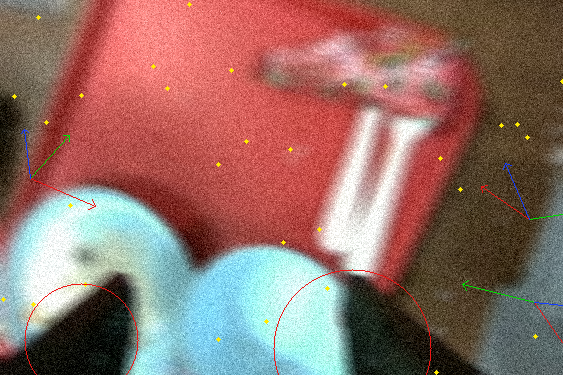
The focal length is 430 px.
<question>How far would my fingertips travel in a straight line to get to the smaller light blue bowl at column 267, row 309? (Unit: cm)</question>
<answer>23.9cm.</answer>
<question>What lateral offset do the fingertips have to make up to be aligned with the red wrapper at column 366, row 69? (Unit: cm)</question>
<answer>Right: 8.7cm.</answer>
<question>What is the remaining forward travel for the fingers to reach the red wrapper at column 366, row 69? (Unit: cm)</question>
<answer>21.1cm.</answer>
